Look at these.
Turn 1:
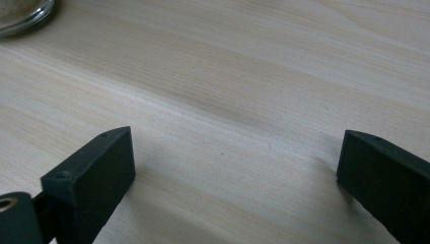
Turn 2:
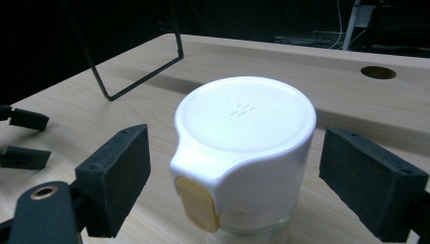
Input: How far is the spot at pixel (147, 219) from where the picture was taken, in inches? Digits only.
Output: 7.3
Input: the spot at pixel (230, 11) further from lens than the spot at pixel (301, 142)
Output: yes
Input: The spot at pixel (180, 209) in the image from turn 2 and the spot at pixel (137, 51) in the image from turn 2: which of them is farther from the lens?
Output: spot at pixel (137, 51) in the image from turn 2
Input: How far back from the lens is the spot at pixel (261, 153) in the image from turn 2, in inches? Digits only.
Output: 2.9
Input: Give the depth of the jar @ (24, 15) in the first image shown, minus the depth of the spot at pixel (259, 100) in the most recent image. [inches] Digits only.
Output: 3.4
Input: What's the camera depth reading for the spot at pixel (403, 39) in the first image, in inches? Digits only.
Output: 7.4
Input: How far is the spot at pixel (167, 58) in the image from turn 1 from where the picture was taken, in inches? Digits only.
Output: 6.9
